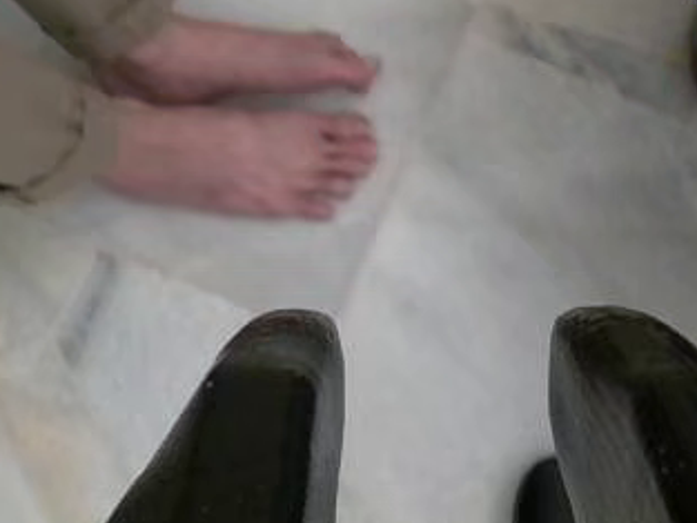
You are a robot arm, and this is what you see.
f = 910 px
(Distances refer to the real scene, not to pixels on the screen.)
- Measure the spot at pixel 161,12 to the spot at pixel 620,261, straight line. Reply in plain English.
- Just about 0.390 m.
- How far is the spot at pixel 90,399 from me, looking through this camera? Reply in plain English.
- 0.745 m from the camera.
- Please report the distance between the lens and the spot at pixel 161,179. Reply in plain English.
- Roughly 0.727 m from the viewpoint.
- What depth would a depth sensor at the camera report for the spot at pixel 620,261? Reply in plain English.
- That's 0.692 m.
